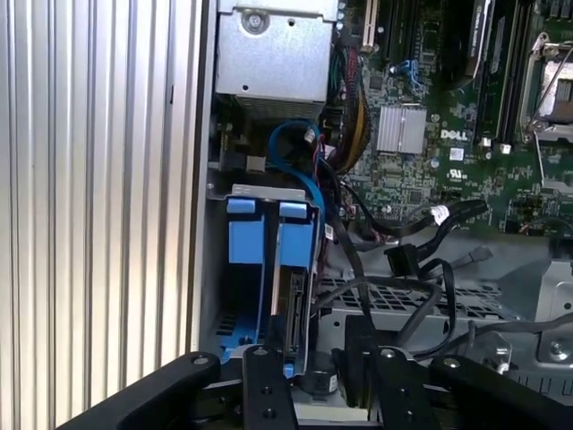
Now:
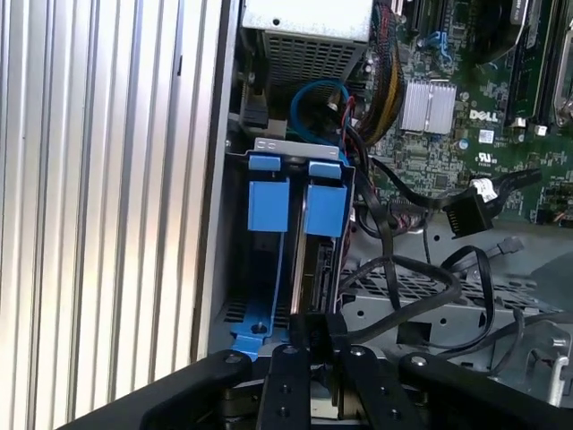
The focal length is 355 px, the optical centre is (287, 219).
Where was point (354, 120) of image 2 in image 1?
[329, 148]
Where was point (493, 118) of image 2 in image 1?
[463, 137]
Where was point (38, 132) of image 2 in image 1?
[46, 160]
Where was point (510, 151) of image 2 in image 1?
[479, 167]
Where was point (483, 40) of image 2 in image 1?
[447, 71]
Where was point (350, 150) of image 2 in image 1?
[325, 177]
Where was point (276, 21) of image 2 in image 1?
[245, 87]
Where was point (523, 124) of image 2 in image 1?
[488, 143]
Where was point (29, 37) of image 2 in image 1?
[33, 74]
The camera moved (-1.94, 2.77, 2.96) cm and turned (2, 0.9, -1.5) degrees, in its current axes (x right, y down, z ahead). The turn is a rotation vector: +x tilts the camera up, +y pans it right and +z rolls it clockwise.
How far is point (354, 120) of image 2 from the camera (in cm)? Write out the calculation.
Same point in image 1: (329, 148)
Lens distortion: small
Without the rotation = (329, 148) rotated by (-2, -0.9, 1.5) degrees = (325, 162)
Shift in y = 162 - 120 = 42 px
Pixels from centre = 162 - 219 = -57 px
Depth = (focal length * move down - pixels from centre * move ahead) / shift = (355 * 2.77 - (-57) * 2.96) / 42 = (983.35 - (-168.72)) / 42 = 1152.07 / 42 = 27.4 cm
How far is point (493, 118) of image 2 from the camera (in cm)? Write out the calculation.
Same point in image 1: (463, 137)
Lens distortion: small
Without the rotation = (463, 137) rotated by (-2, -0.9, 1.5) degrees = (457, 155)
Shift in y = 155 - 118 = 37 px
Pixels from centre = 155 - 219 = -64 px
Depth = (focal length * move down - pixels from centre * move ahead) / shift = (355 * 2.77 - (-64) * 2.96) / 37 = (983.35 - (-189.44)) / 37 = 1172.79 / 37 = 31.7 cm
